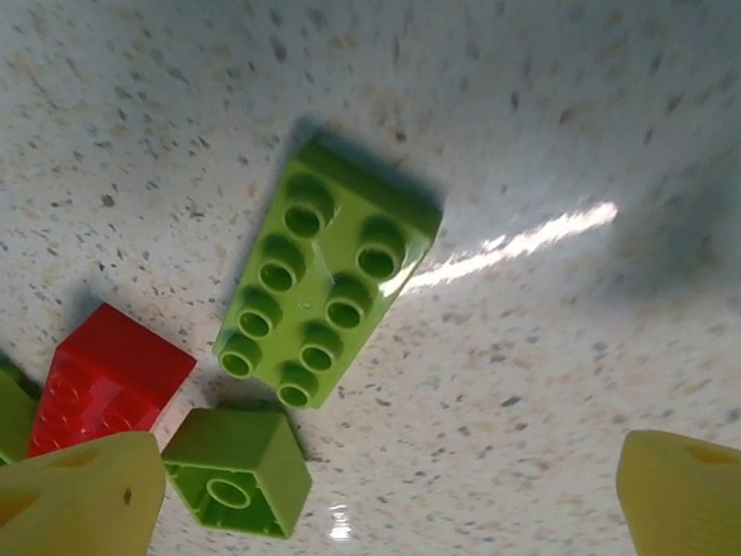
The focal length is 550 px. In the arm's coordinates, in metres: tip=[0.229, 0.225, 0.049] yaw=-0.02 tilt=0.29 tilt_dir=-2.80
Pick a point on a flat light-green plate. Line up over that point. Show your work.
Flat light-green plate: pixel (325, 283)
Going straight down, the gripper lands at: (434, 316)
Error right in the picture ≈ -0.022 m
Error up in the picture ≈ 0.012 m
Picture right, in the arm's axes = (cos(yaw), sin(yaw)) = (cos(-0.02), sin(-0.02)) = (1.000, -0.020)
Picture up, in the arm's axes = (-sin(yaw), cos(yaw)) = (0.020, 1.000)
Move = error right * picture right + error up * picture up = -0.022 * (1.000, -0.020) + 0.012 * (0.020, 1.000) = (-0.022, 0.012) m
Target = tip + move = (0.229, 0.225) + (-0.022, 0.012) = (0.207, 0.237) m
Distance to move = sqrt((-0.022)^2 + 0.012^2) = 0.025 m
Lined up before moving (within 0.02 m)? 0.025 >= 0.02, so no
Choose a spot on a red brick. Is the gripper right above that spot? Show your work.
Red brick: pixel (106, 375)
Going straight down, the gripper lands at: (434, 316)
Error right in the picture ≈ -0.083 m
Error up in the picture ≈ -0.023 m
Picture right, in the arm's axes = (cos(yaw), sin(yaw)) = (cos(-0.02), sin(-0.02)) = (1.000, -0.020)
Picture up, in the arm's axes = (-sin(yaw), cos(yaw)) = (0.020, 1.000)
Move = error right * picture right + error up * picture up = -0.083 * (1.000, -0.020) + (-0.023) * (0.020, 1.000) = (-0.083, -0.021) m
Target = tip + move = (0.229, 0.225) + (-0.083, -0.021) = (0.146, 0.204) m
Distance to move = sqrt((-0.083)^2 + (-0.021)^2) = 0.086 m
Lined up (within 0.02 m)? 0.086 >= 0.02, so no
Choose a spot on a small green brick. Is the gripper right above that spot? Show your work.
Small green brick: pixel (234, 471)
Going straight down, the gripper lands at: (434, 316)
Error right in the picture ≈ -0.047 m
Error up in the picture ≈ -0.045 m
Picture right, in the arm's axes = (cos(yaw), sin(yaw)) = (cos(-0.02), sin(-0.02)) = (1.000, -0.020)
Picture up, in the arm's axes = (-sin(yaw), cos(yaw)) = (0.020, 1.000)
Move = error right * picture right + error up * picture up = -0.047 * (1.000, -0.020) + (-0.045) * (0.020, 1.000) = (-0.048, -0.044) m
Target = tip + move = (0.229, 0.225) + (-0.048, -0.044) = (0.181, 0.181) m
Distance to move = sqrt((-0.048)^2 + (-0.044)^2) = 0.065 m
Lined up (within 0.02 m)? 0.065 >= 0.02, so no
